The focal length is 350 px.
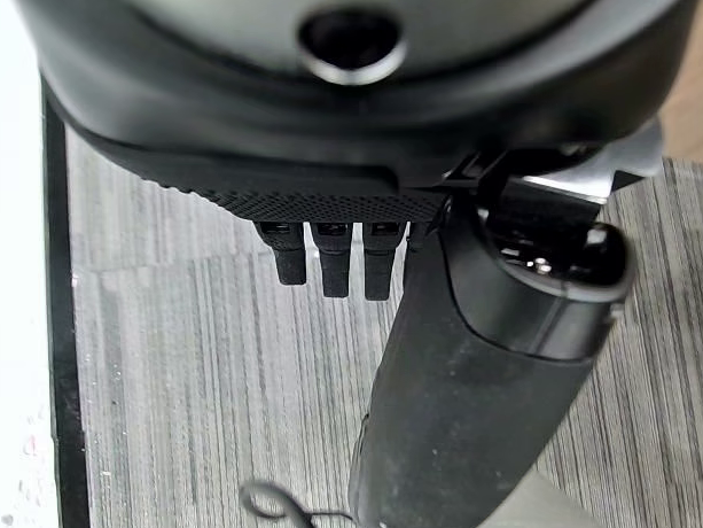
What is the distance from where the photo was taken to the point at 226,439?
22.35 inches

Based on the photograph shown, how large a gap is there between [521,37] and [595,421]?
65.1 centimetres

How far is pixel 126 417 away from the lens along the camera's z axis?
59.2 cm

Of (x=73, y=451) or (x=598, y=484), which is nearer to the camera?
(x=598, y=484)

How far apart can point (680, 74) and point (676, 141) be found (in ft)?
0.481

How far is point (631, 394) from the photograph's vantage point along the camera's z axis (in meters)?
0.516

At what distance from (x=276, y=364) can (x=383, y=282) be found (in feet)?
1.520

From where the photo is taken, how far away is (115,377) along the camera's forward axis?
0.605 m

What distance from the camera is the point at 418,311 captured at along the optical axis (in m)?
0.063

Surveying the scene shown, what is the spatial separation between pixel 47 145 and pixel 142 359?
0.419 metres

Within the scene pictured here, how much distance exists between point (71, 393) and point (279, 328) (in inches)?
14.39

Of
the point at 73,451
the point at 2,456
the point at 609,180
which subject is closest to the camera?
the point at 609,180

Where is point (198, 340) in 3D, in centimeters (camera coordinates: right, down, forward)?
(-25.6, 13.0, 59.9)

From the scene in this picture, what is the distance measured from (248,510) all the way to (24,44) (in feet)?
2.877

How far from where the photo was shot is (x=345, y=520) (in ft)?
1.732

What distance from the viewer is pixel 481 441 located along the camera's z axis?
0.202 feet

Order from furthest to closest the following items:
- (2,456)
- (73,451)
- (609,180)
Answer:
(73,451)
(2,456)
(609,180)

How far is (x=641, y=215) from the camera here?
55.5cm

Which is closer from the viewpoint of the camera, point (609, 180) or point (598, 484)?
point (609, 180)

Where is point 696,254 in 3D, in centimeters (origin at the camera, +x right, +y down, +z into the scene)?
(55.3, -1.6, 53.8)

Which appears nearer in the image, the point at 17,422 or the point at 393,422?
the point at 393,422

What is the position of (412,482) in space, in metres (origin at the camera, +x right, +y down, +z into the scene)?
(0.013, 0.047, 0.072)

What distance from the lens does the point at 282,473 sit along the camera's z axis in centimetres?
55.0
